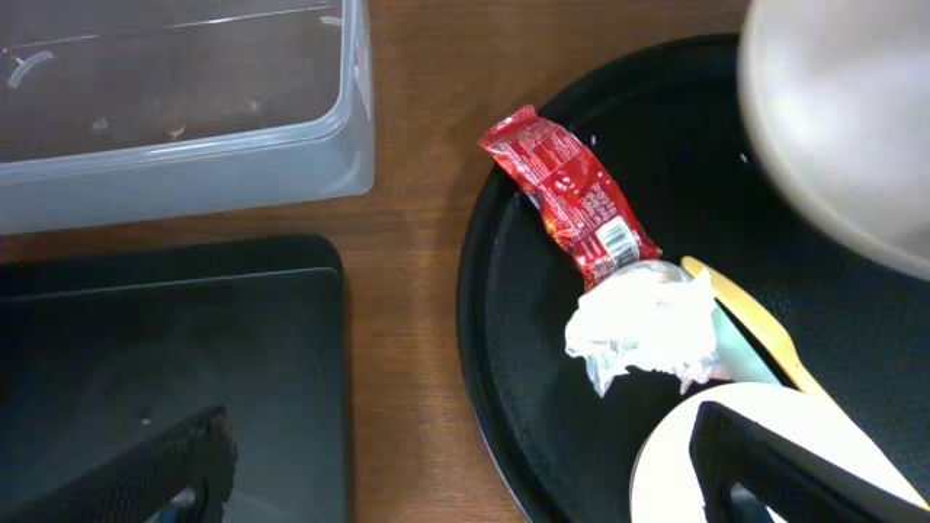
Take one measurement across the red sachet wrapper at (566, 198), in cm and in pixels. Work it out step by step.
True size ≈ 4.4 cm
Edge pixels: (543, 216), (605, 170)
Size in pixels = sqrt((605 - 543)^2 + (216 - 170)^2) = 77 px
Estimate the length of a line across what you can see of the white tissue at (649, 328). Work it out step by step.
True size ≈ 7.5 cm
Edge pixels: (567, 340), (711, 320)
Size in pixels = sqrt((711 - 567)^2 + (340 - 320)^2) = 145 px
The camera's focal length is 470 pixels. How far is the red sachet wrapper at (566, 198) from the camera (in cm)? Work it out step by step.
Depth = focal length * true size / size in pixels = 470 * 4.4 / 77 = 26.9 cm
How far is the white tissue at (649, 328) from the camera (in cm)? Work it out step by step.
Depth = focal length * true size / size in pixels = 470 * 7.5 / 145 = 24.3 cm
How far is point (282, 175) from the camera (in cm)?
26.5
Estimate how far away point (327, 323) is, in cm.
28.8
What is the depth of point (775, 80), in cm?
24.0
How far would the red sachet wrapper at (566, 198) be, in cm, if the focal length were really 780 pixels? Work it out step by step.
Depth = focal length * true size / size in pixels = 780 * 4.4 / 77 = 44.6 cm
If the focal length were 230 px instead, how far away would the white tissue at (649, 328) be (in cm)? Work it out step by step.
Depth = focal length * true size / size in pixels = 230 * 7.5 / 145 = 11.9 cm
